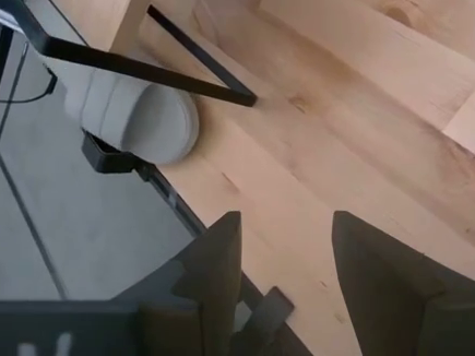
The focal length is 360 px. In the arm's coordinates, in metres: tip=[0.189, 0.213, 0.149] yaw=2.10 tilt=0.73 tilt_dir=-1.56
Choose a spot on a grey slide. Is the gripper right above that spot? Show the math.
Grey slide: at (135, 110)
Where the gripper would land: (421, 184)
Error right in the picture ≈ -0.228 m
Error up in the picture ≈ 0.059 m
Picture right, in the arm's axes = (cos(yaw), sin(yaw)) = (cos(2.10), sin(2.10)) = (-0.505, 0.863)
Picture up, in the arm's axes = (-sin(yaw), cos(yaw)) = (-0.863, -0.505)
Move = error right * picture right + error up * picture up = -0.228 * (-0.505, 0.863) + 0.059 * (-0.863, -0.505) = (0.064, -0.227) m
Goal = tip + move = (0.189, 0.213) + (0.064, -0.227) = (0.253, -0.014) m
Length of the move = sqrt(0.064^2 + (-0.227)^2) = 0.236 m
Lined up (within 0.02 m)? 0.236 >= 0.02, so no
